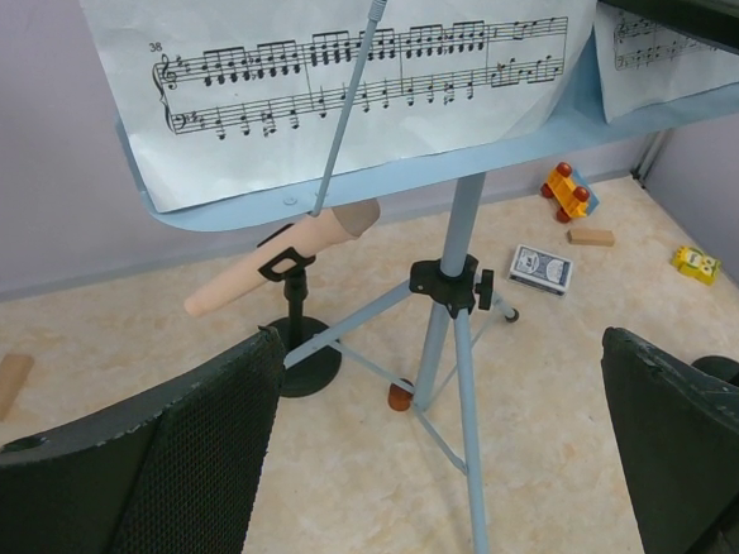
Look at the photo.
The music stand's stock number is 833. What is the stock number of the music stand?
833

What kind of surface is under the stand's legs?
It is a beige floor with a mottled, stone-like pattern.

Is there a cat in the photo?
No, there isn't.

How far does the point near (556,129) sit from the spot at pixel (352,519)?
18.4 inches.

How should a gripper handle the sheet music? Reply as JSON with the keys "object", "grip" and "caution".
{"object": "sheet music", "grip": "pinch lightly at an edge", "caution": "avoid creasing or tearing the paper"}

